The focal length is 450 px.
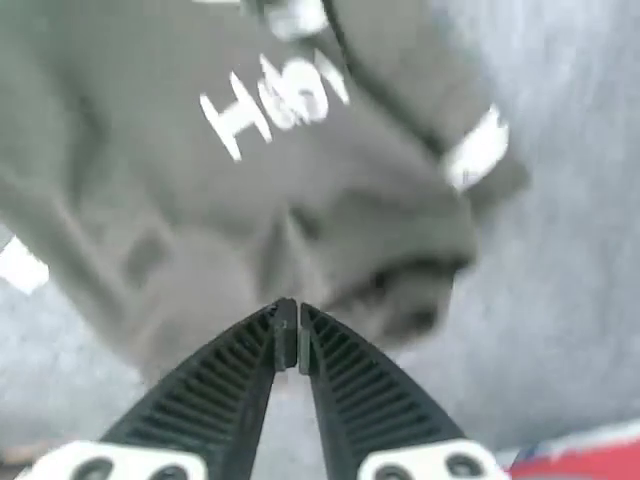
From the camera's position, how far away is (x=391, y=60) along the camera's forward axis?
0.16m

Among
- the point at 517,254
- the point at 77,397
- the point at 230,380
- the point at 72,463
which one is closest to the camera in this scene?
the point at 72,463

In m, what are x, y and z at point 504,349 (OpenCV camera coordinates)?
(0.084, 0.052, 0.217)

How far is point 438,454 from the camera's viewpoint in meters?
0.08

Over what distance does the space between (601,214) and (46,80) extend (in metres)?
0.22

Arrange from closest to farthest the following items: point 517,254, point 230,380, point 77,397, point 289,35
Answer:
point 230,380 → point 289,35 → point 517,254 → point 77,397

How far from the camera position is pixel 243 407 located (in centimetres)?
9.1

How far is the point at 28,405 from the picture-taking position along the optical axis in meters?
0.23

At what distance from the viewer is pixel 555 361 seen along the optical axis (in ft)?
0.72

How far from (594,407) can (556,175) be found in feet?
0.43

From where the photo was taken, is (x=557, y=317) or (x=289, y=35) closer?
(x=289, y=35)

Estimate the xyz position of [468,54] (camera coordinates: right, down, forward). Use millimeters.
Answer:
(50, -67, 162)

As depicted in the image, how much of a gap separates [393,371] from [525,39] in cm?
12.9

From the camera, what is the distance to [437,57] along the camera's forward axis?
15.7 cm

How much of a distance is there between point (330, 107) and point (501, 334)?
0.13 metres

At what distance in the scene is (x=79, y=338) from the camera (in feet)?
0.70

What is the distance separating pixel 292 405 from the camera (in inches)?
9.13

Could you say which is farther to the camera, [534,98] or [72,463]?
[534,98]

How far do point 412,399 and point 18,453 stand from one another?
258 millimetres

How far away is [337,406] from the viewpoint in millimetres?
92

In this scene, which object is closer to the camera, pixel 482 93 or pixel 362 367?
pixel 362 367

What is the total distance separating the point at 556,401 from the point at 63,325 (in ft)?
0.80

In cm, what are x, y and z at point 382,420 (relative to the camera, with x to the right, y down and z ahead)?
(1.0, 3.5, 8.8)
